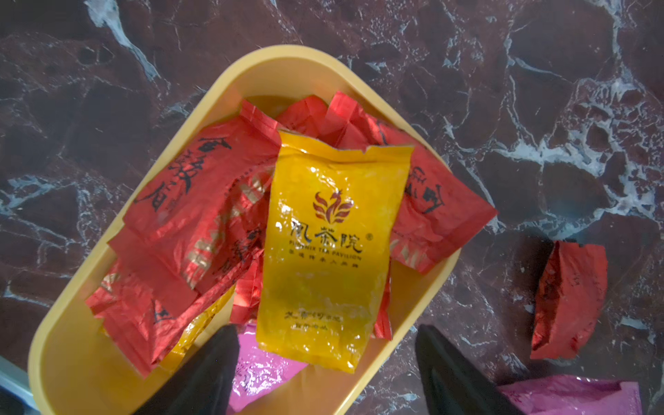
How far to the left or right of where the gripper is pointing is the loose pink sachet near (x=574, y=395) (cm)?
20.9 cm right to line up with the loose pink sachet near (x=574, y=395).
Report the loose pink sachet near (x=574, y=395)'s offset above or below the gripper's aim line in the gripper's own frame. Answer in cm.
The up/down move of the end effector in its own frame that lines it up with the loose pink sachet near (x=574, y=395) is 13.4 cm down.
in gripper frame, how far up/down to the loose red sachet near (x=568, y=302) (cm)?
The up/down move of the end effector in its own frame that lines it up with the loose red sachet near (x=568, y=302) is 6.8 cm down.
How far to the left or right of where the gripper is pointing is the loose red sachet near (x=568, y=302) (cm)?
20.1 cm right to line up with the loose red sachet near (x=568, y=302).
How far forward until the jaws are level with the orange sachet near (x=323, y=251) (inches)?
Estimated 0.6 in.
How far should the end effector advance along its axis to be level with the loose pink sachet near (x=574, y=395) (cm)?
Roughly 4.8 cm.
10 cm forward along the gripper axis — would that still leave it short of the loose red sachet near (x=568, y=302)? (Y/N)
N
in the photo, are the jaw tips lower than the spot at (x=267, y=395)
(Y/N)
N.
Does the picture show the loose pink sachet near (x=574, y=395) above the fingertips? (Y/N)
N.
